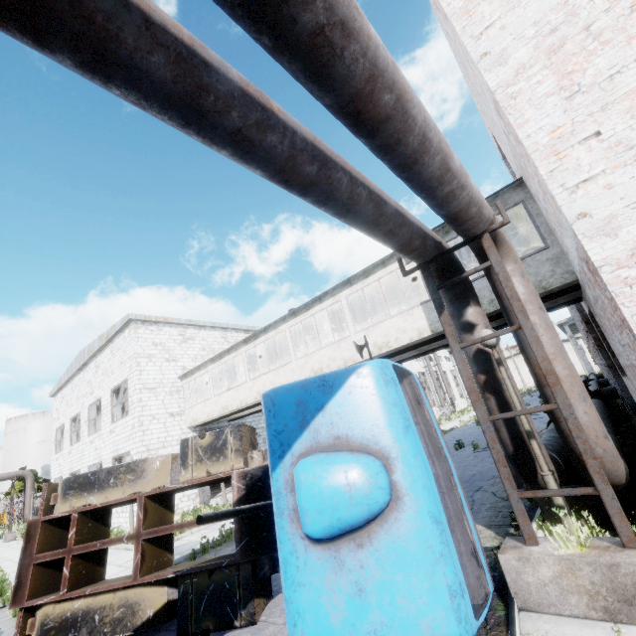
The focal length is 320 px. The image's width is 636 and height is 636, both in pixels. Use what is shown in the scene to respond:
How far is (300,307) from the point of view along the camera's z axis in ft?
44.5

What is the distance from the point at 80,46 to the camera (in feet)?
5.63

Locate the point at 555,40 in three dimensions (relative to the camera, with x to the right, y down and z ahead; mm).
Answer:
(3706, -4343, 4973)

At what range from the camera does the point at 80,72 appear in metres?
1.87

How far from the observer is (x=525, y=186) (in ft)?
28.1

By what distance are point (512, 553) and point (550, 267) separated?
265 inches

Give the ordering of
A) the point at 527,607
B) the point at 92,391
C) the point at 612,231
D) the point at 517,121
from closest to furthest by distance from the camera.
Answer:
the point at 527,607
the point at 612,231
the point at 517,121
the point at 92,391

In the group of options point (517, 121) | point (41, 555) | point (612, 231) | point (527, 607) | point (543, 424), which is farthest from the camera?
point (543, 424)

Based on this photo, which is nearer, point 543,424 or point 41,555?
point 41,555

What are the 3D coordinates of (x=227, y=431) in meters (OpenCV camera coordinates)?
(-1.86, 2.32, 6.49)

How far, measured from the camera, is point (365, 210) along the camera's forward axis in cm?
371

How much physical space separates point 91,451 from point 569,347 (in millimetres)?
84728

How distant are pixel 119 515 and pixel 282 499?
18955mm

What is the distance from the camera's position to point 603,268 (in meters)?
4.32

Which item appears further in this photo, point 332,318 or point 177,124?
point 332,318

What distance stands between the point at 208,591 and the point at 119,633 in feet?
5.60

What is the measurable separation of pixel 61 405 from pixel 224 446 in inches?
1159

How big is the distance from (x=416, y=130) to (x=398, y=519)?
3.78m

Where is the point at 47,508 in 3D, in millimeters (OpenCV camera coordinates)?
(-5788, 4068, 6797)

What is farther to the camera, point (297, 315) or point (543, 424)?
point (543, 424)

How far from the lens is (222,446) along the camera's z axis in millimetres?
6375

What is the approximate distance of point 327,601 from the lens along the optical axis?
3115 mm

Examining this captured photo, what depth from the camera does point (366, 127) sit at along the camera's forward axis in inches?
104
